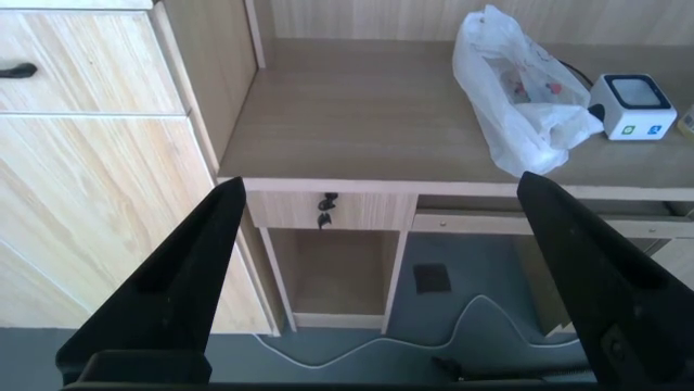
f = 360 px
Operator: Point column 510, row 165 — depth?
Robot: 55.9 centimeters
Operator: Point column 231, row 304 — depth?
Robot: 87.5 centimeters
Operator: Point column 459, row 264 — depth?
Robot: 123.1 centimeters
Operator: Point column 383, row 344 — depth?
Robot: 107.0 centimeters
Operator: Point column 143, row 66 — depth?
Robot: 41.1 centimeters
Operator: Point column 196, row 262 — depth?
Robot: 9.3 centimeters
